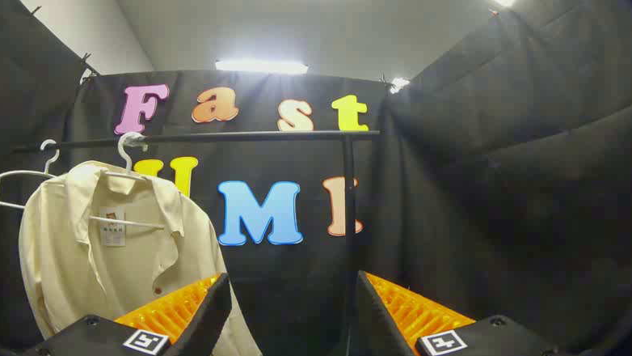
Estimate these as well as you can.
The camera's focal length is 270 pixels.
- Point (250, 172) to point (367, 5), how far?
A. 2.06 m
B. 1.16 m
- A. 2.06 m
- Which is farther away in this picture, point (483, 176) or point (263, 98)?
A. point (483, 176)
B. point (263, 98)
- B. point (263, 98)
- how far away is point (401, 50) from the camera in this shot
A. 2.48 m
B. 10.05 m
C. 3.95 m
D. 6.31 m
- A. 2.48 m
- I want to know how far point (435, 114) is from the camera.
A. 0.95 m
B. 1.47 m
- A. 0.95 m
